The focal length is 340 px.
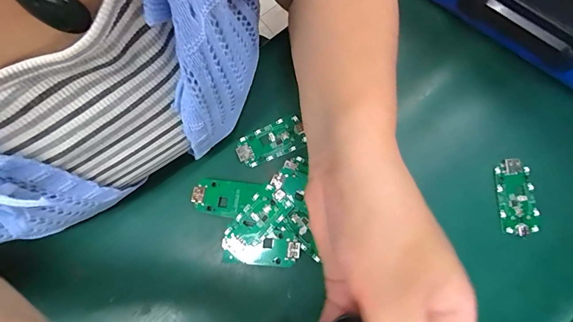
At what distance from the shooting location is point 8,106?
16.3 centimetres

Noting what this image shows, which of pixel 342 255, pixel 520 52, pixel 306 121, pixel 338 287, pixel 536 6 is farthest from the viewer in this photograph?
pixel 520 52

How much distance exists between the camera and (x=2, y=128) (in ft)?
0.541

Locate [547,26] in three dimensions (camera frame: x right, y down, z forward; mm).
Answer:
(203, -105, 267)

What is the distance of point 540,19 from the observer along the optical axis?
26.6 cm

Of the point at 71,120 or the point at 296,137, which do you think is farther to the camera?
the point at 296,137

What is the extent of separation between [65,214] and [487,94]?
370mm

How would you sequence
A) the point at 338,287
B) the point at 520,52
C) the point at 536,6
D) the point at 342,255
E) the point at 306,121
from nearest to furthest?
the point at 342,255 < the point at 338,287 < the point at 306,121 < the point at 536,6 < the point at 520,52

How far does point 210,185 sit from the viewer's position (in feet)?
0.967

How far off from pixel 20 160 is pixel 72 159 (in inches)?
1.04

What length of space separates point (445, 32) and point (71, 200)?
0.346 m

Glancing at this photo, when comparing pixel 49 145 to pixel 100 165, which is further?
pixel 100 165

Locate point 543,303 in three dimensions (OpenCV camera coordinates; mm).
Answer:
(219, 121, 291)

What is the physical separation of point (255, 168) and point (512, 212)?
0.735ft

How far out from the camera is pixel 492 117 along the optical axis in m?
0.333

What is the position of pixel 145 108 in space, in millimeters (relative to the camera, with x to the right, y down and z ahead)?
(-85, -32, 206)

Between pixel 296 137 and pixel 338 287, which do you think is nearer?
pixel 338 287

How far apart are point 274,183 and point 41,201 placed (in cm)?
16.2

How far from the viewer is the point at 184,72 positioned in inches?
7.33

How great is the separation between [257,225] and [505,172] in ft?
0.722

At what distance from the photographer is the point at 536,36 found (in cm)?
27.9

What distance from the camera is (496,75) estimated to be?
1.047ft

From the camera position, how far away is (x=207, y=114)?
222 millimetres
